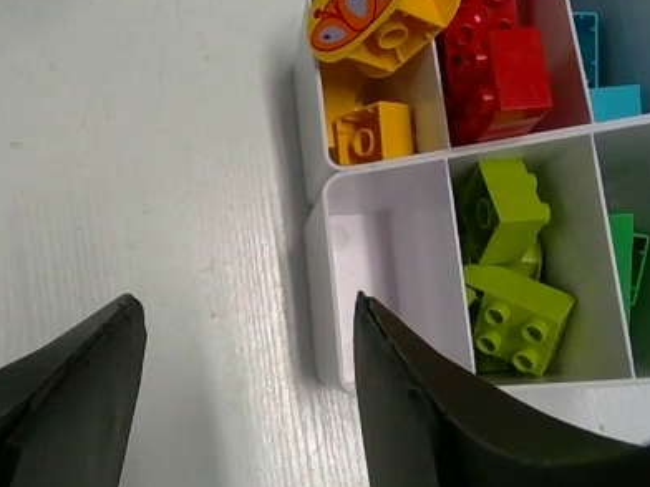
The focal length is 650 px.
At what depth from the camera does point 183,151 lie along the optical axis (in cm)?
34.7

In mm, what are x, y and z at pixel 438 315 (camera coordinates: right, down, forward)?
(48, 31, 283)

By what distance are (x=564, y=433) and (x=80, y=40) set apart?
34.6cm

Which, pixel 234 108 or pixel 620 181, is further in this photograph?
pixel 234 108

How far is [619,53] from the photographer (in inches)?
12.25

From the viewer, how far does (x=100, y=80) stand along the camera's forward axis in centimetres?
34.8

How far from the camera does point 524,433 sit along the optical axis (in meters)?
0.076

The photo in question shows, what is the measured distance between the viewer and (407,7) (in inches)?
10.24

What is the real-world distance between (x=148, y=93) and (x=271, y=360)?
6.28 inches

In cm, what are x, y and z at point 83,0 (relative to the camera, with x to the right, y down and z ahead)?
(-13.7, -13.8, 35.6)

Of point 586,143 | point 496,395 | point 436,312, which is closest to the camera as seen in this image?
point 496,395

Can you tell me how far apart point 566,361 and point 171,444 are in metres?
0.186

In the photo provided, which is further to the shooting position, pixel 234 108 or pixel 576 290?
pixel 234 108

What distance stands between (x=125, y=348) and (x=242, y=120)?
0.245 meters

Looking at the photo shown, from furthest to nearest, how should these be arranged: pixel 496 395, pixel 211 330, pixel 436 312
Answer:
pixel 211 330 → pixel 436 312 → pixel 496 395

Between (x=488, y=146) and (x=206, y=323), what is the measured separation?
0.533 ft

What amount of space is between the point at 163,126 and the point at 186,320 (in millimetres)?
106

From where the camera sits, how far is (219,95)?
357mm

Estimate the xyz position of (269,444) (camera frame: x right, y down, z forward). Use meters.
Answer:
(-0.028, 0.100, 0.322)

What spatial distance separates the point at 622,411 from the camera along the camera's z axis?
14.02 inches

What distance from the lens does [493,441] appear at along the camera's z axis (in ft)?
0.238

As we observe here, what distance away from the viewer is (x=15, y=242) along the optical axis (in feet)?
1.056

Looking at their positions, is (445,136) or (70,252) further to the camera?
(70,252)
